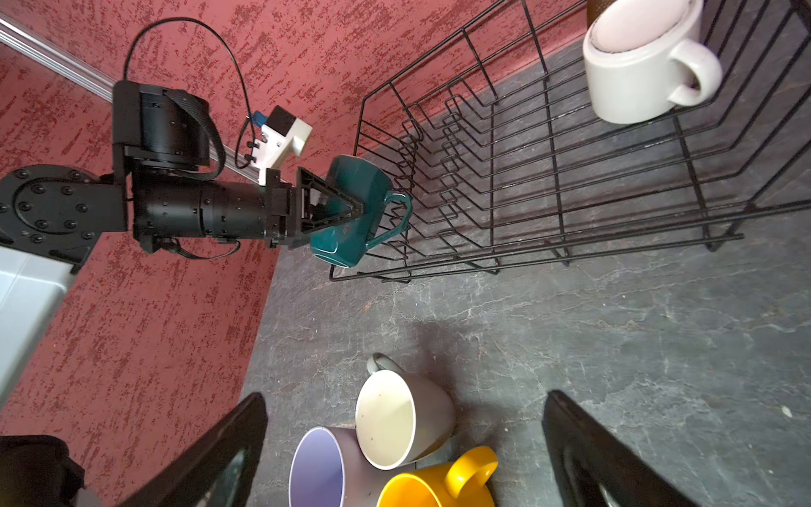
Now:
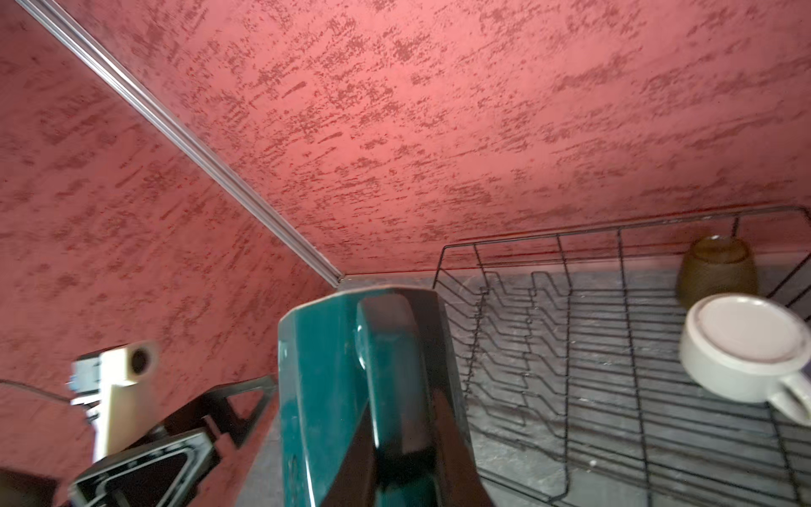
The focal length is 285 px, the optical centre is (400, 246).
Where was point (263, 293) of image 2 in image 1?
hidden
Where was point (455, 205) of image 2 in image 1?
[359, 41]
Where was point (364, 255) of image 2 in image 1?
[305, 153]
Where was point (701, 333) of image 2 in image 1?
[597, 48]
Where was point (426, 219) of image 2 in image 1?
[340, 75]
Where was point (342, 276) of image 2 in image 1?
hidden
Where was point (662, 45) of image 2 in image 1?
out of view
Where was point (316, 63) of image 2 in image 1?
out of view
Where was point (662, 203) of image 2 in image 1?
out of view
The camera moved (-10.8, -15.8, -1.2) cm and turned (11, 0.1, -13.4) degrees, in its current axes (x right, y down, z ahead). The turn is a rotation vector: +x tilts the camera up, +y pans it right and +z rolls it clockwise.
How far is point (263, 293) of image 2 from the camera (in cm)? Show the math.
Same point in image 1: hidden, so can't triangulate
Depth by eye ≈ 77.1 cm
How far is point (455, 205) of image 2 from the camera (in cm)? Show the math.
Same point in image 1: (359, 41)
Lens distortion: small, but non-square pixels can throw off triangulation
Depth by eye ≈ 53.6 cm
